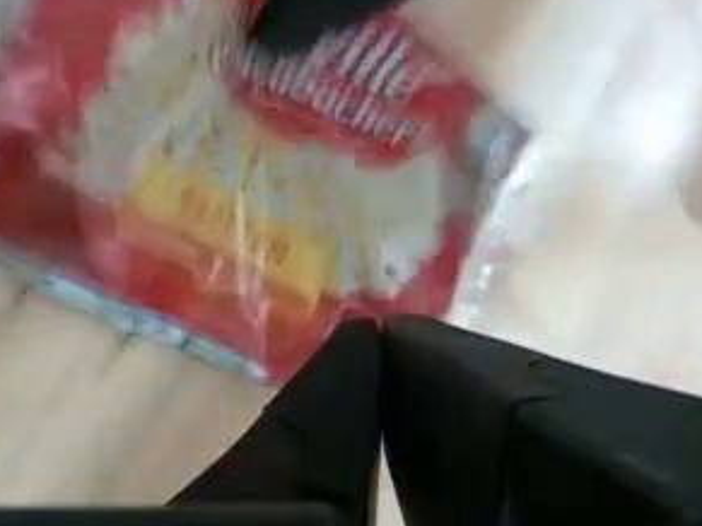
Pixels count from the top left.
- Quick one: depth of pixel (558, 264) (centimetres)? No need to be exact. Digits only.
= 28
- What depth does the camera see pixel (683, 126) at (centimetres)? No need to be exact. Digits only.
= 34
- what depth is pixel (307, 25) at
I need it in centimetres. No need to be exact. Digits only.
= 17
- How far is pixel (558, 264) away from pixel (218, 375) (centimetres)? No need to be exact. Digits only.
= 14
